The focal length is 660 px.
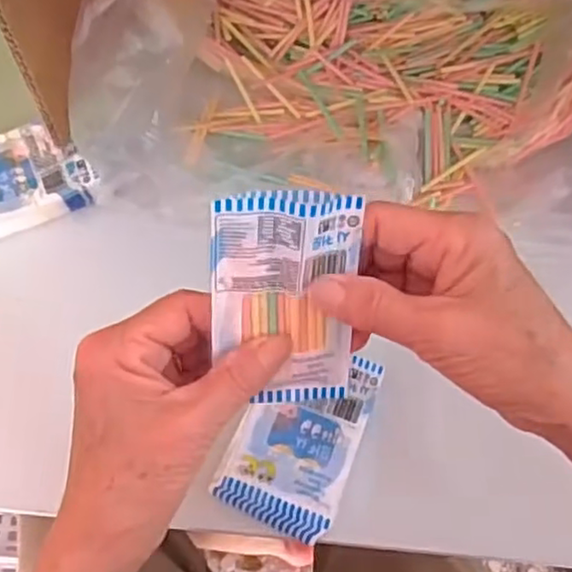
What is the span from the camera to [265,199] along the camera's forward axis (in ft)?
0.861

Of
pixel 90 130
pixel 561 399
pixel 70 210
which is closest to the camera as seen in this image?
pixel 561 399

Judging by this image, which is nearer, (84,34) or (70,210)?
(84,34)

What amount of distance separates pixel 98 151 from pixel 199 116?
0.130 metres

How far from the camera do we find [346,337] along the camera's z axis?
30.1 cm

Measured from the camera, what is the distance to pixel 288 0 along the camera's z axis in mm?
496

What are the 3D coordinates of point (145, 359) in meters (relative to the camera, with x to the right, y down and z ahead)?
(-0.058, 0.030, 0.274)

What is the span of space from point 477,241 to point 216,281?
0.349ft

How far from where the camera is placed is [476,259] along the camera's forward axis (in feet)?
0.852

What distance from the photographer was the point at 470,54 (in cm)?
49.5

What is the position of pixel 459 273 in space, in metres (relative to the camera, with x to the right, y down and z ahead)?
(0.069, -0.005, 0.263)

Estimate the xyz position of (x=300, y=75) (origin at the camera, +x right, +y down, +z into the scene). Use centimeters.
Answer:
(1.1, -15.8, 49.3)

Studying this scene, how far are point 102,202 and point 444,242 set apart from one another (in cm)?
27.8

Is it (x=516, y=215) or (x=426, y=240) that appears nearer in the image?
(x=426, y=240)

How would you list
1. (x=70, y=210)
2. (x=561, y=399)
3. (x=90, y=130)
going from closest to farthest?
(x=561, y=399) < (x=90, y=130) < (x=70, y=210)

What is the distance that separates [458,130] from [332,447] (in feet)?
0.831

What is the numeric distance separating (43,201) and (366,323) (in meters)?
0.272

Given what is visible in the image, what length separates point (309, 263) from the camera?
275 millimetres

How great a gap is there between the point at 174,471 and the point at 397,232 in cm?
13.2

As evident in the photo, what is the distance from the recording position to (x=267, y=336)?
0.291 metres

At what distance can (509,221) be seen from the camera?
0.463 metres

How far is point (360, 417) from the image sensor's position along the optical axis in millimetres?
408

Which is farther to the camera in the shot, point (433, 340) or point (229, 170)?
point (229, 170)
